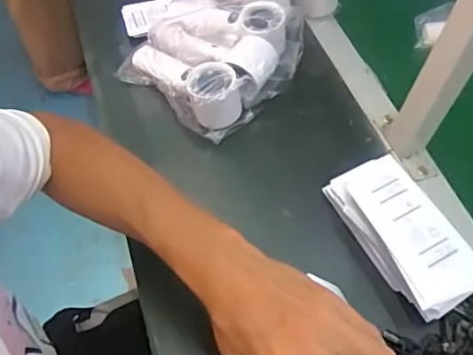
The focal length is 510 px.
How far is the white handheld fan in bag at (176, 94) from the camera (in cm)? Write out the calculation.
Edges: (130, 54), (234, 129)
Physical span ≈ 15.5 cm
Span in the image = √((234 - 130)² + (129 - 54)²) = 128 px
Distance from the camera = focal length · physical span / span in the image = 510 · 15.5 / 128 = 61.8 cm
